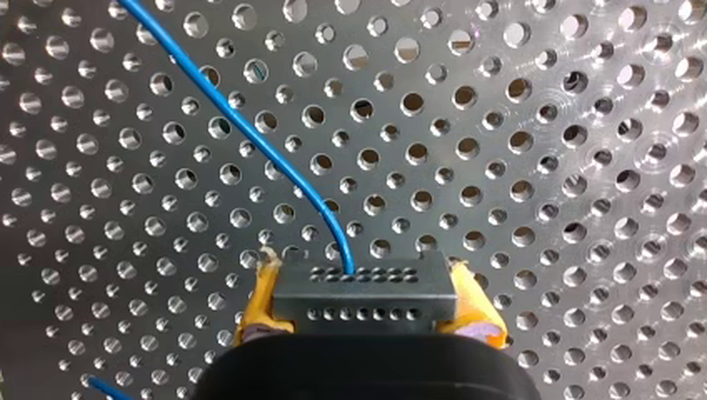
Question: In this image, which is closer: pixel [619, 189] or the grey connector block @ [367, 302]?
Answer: grey connector block @ [367, 302]

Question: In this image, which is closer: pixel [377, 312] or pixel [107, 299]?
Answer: pixel [377, 312]

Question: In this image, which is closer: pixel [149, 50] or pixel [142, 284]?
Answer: pixel [149, 50]

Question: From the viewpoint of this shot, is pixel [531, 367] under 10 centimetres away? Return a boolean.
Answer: False

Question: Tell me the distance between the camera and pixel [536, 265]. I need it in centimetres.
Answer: 21.5

